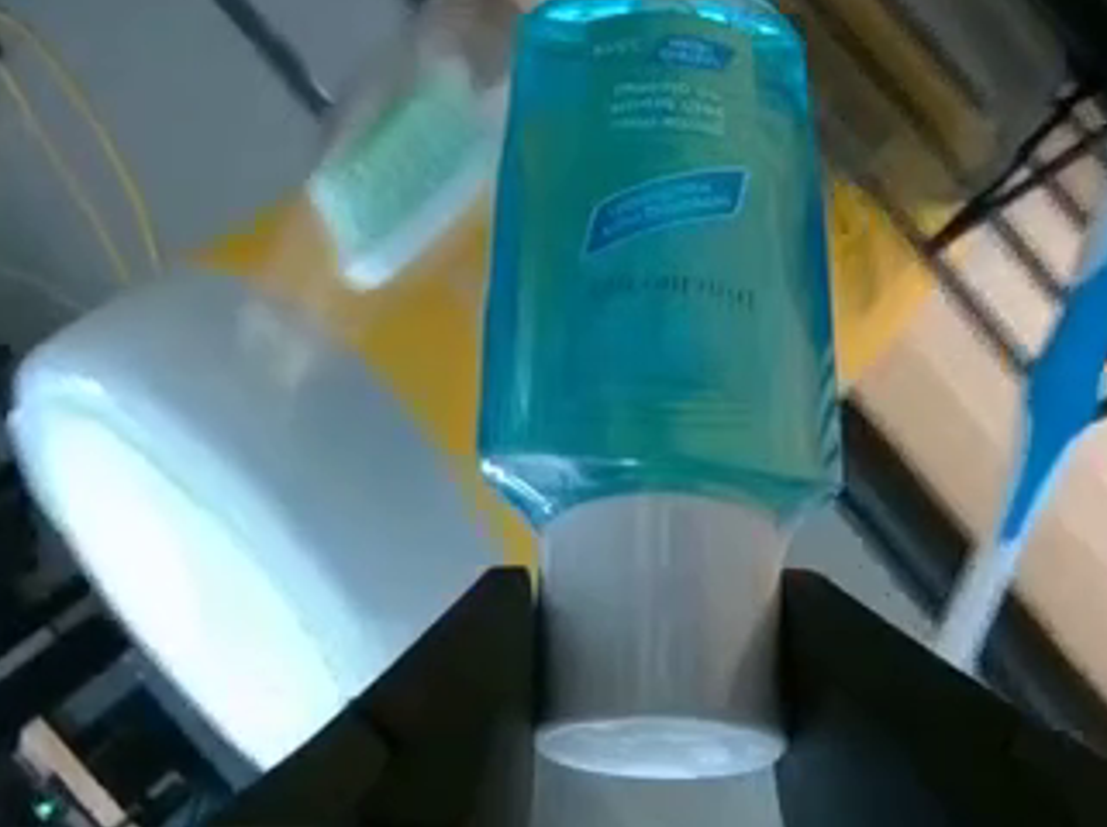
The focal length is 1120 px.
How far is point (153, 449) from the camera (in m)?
0.162
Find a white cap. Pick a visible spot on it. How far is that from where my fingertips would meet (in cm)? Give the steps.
Where the fingertips would meet: at (644, 619), depth ≈ 11.0 cm
White cap: at (656, 563), depth ≈ 9.3 cm
Forward = object depth − fingertip depth = 9.3 − 11.0 = -1.7 cm
Right of the fingertips ≈ -0.1 cm
Down from the fingertips ≈ -0.8 cm
Total distance = √(forward² + right² + down²) = √((-1.7)² + (-0.1)² + (-0.8)²) = 1.9 cm
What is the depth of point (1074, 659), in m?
0.356
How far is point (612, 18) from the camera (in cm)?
11.0
